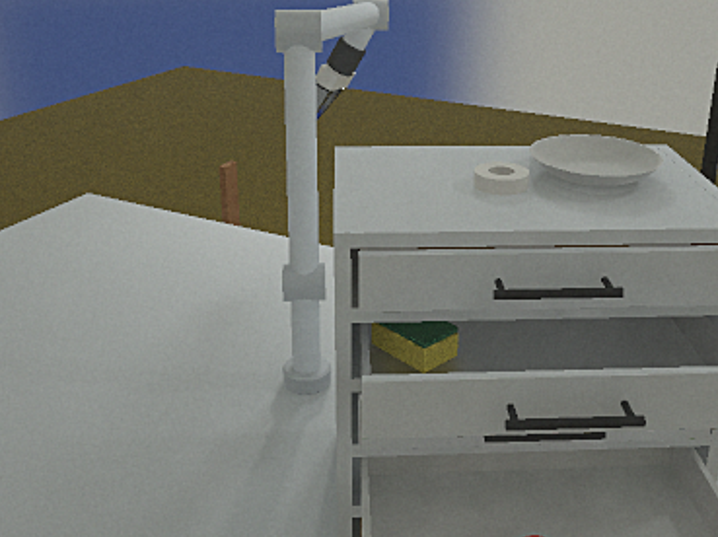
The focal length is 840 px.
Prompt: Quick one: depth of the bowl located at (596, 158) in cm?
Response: around 109.3 centimetres

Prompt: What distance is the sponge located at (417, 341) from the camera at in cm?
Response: around 96.4 centimetres

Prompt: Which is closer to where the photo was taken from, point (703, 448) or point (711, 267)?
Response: point (711, 267)

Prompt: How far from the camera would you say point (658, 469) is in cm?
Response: around 109.7 centimetres

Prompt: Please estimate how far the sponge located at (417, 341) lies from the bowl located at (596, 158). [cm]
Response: around 36.1 centimetres

